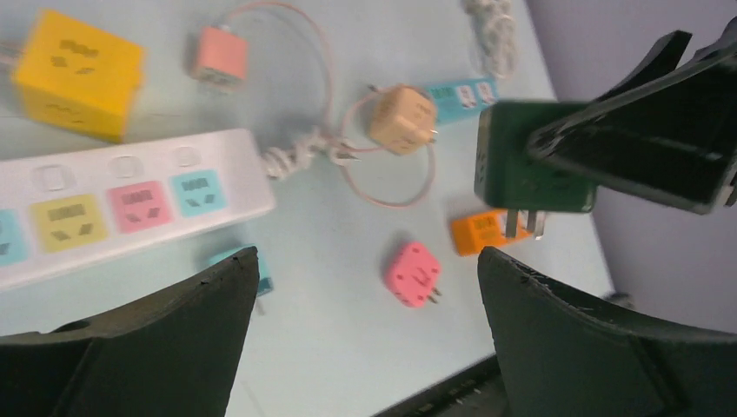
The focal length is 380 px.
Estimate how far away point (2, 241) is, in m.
0.225
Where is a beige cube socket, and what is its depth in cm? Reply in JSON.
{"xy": [405, 112], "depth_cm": 41.5}
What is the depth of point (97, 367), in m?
0.061
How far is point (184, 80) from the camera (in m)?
0.342
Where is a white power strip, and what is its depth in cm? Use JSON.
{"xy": [98, 203], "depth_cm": 25.7}
